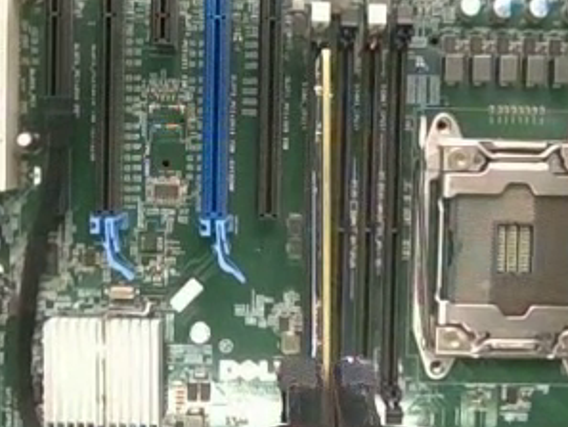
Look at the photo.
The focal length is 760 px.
<question>How far into the scene is pixel x=561, y=75, counting from the camera?</question>
<answer>From the lens, pixel x=561, y=75 is about 28.4 cm away.</answer>
<question>From this vantage point, how far off is pixel x=446, y=293?</question>
<answer>The distance from the camera to pixel x=446, y=293 is 29.4 cm.</answer>
<question>Are the camera and pixel x=425, y=359 more than 50 cm apart?</question>
<answer>Nope</answer>
<question>Where along the depth axis is the processor socket at pixel x=513, y=246, counting from the camera?</question>
<answer>The distance from the camera to the processor socket at pixel x=513, y=246 comes out to 29.2 cm.</answer>
<question>Please report the distance between the lens and the motherboard at pixel x=171, y=131.</question>
<answer>From where the picture was taken, the motherboard at pixel x=171, y=131 is about 29.0 cm away.</answer>
